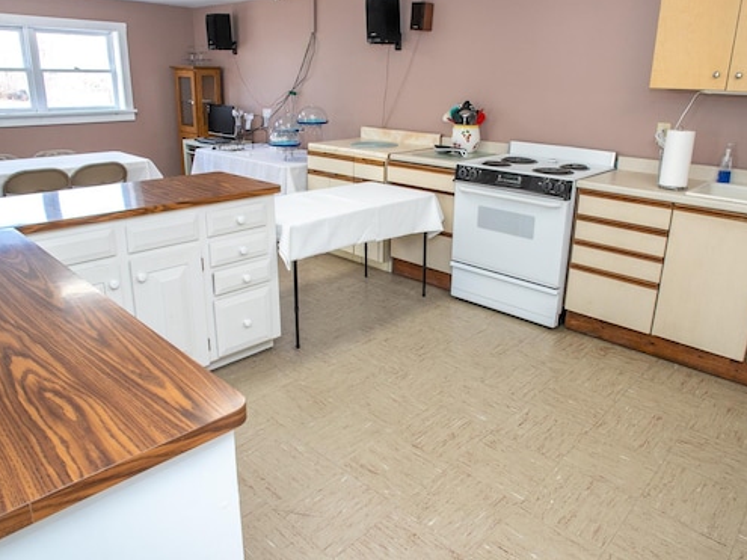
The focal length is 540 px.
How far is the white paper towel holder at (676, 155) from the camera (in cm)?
291.2
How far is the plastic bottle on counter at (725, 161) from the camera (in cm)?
306.6
